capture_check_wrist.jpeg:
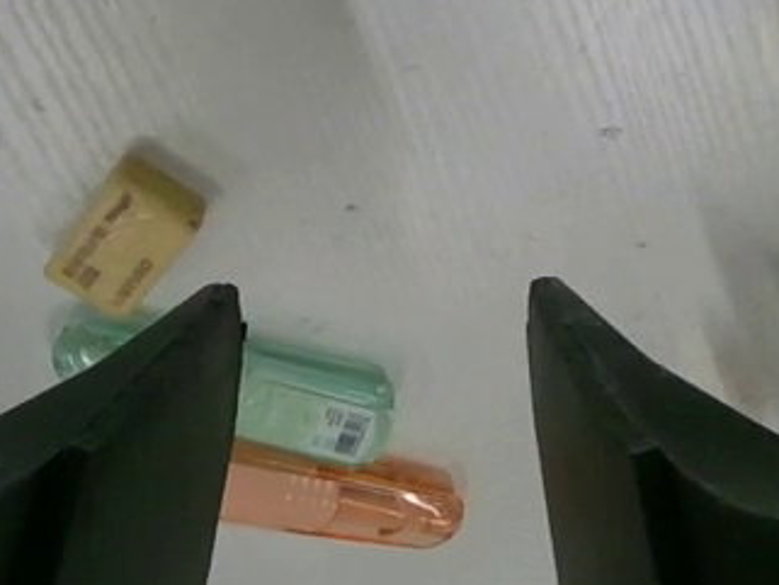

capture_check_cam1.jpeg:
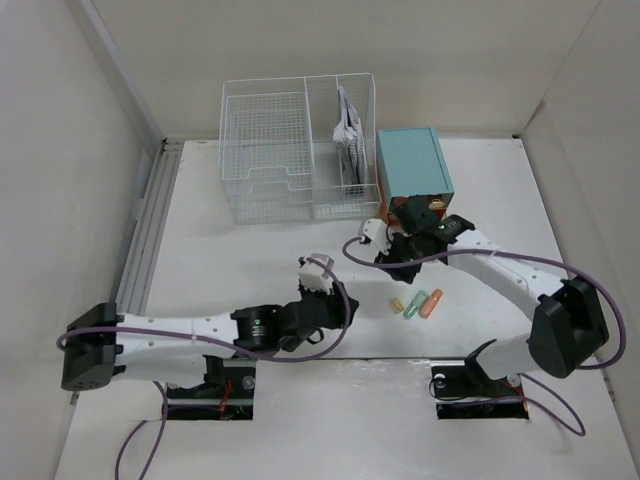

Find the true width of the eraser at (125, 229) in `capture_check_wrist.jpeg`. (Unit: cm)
roughly 2.3 centimetres
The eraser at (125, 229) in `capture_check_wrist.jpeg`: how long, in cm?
roughly 3.6 centimetres
